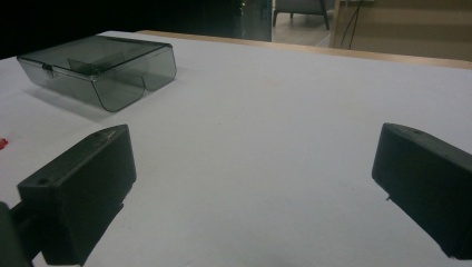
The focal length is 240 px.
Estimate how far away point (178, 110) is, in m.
0.28
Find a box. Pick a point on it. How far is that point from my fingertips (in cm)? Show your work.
Where the fingertips would meet: pixel (254, 147), depth ≈ 11.2 cm
Box: pixel (117, 71), depth ≈ 26.9 cm
Ahead = object depth − fingertip depth = 26.9 − 11.2 = 15.7 cm
Right of the fingertips ≈ -14.1 cm
Down from the fingertips ≈ -7.5 cm
Total distance = √(ahead² + right² + down²) = √(15.7² + (-14.1)² + (-7.5)²) = 22.4 cm
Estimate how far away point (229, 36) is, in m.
1.63
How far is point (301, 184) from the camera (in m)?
0.17
